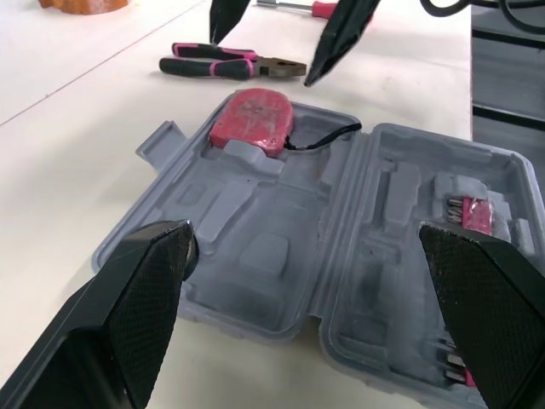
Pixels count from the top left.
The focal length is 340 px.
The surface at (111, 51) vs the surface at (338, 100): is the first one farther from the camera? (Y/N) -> Y.
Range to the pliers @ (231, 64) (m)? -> Its depth is about 0.348 meters.
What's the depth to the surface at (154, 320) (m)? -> I'd say 0.073 meters.
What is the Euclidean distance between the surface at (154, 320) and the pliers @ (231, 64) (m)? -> About 0.325 meters.
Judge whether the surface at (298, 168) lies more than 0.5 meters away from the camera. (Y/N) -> N.
